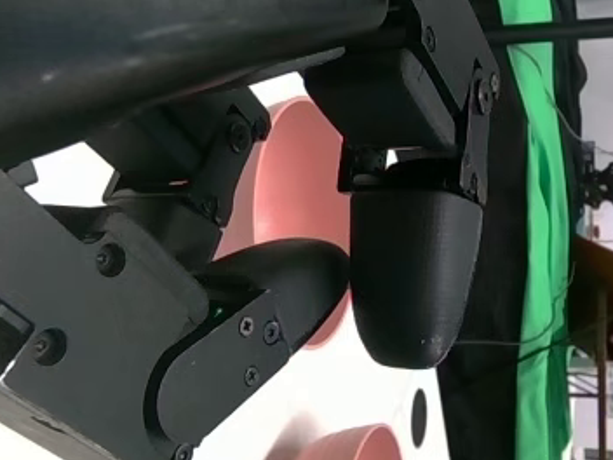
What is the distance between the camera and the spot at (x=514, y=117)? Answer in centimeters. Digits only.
85.5

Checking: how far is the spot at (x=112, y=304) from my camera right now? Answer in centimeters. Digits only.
9.4

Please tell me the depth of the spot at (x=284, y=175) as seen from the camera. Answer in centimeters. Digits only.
37.8

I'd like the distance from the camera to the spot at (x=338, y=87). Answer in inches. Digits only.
4.9

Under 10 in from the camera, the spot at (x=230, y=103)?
Yes.

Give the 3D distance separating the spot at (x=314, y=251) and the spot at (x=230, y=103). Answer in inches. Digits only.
1.3

